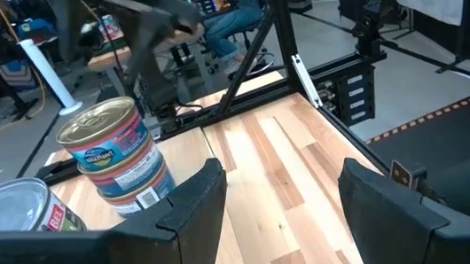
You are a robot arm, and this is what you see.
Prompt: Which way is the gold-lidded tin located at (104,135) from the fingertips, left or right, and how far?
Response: 16.2 cm to the left

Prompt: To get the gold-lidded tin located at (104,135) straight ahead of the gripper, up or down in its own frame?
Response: down

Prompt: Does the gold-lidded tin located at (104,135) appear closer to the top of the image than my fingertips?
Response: yes

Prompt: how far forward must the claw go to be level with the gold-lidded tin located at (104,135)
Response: 16.7 cm

